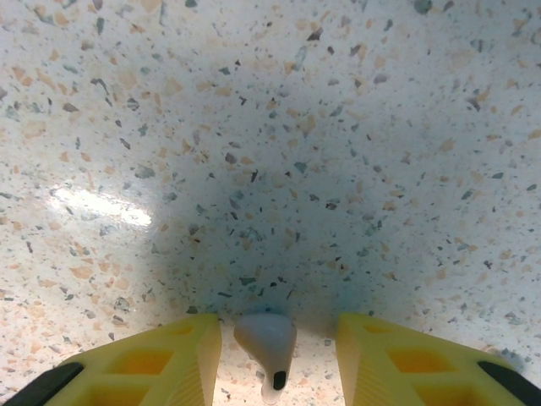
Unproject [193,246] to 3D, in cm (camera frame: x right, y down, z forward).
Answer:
(-2.0, 1.0, 8.3)

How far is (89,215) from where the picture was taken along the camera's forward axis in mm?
80

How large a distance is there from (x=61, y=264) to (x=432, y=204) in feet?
0.312

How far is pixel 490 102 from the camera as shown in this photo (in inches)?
2.92

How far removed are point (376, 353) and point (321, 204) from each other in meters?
0.035

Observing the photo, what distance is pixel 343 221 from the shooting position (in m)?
0.083

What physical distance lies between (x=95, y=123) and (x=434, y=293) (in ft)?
0.314

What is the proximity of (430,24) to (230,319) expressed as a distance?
0.086 m

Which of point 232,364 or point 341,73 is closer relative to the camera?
point 341,73

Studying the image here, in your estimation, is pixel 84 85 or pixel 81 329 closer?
pixel 84 85

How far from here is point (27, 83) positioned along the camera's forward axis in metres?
0.069

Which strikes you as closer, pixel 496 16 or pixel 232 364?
pixel 496 16

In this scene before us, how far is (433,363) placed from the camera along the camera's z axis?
68 mm

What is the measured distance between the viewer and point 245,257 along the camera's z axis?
8.5cm

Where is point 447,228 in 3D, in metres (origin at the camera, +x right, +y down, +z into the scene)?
(0.045, 0.006, 0.084)

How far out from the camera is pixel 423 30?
0.069 meters

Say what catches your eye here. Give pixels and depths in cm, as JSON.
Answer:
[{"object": "speckled table", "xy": [296, 127], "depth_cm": 7.4}, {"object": "pale earbud", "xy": [265, 337], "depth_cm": 8.3}]

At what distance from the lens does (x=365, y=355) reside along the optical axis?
2.62 inches
